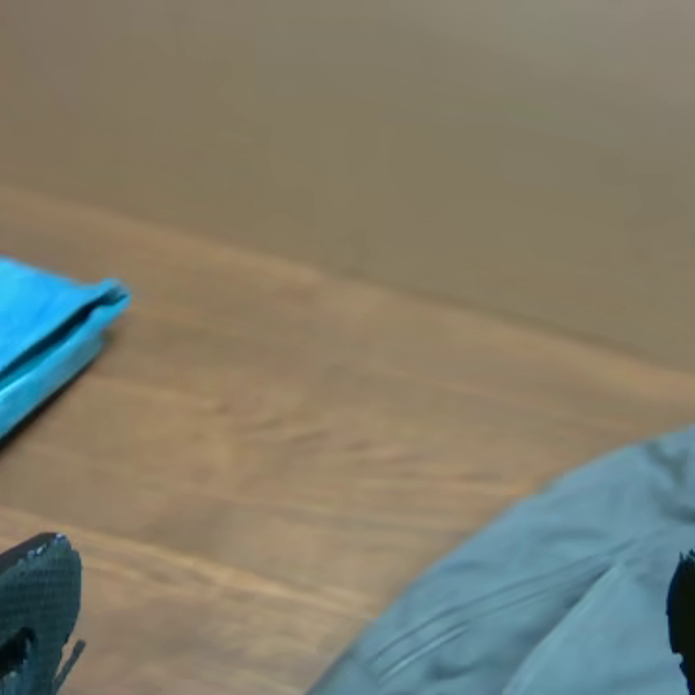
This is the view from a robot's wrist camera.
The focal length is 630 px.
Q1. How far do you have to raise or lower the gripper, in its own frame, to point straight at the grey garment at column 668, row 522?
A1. down 18.1 centimeters

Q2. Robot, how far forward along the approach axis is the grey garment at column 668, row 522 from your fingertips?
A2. 21.5 centimeters

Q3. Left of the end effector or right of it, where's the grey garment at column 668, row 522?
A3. right

